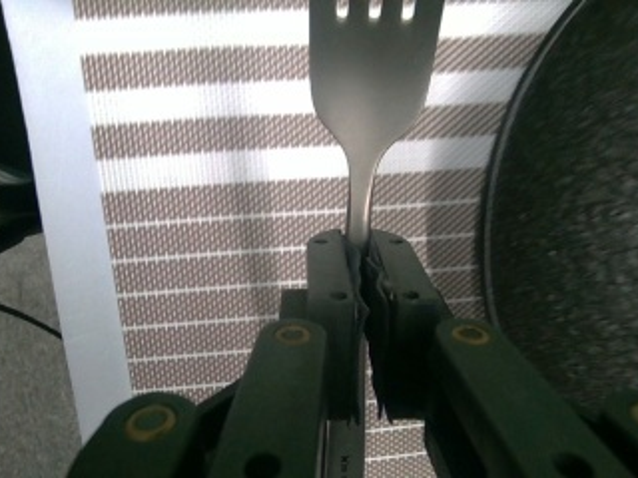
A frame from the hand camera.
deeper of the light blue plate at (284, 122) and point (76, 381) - Not in the image
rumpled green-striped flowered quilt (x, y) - Not visible
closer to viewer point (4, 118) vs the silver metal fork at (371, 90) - The silver metal fork at (371, 90)
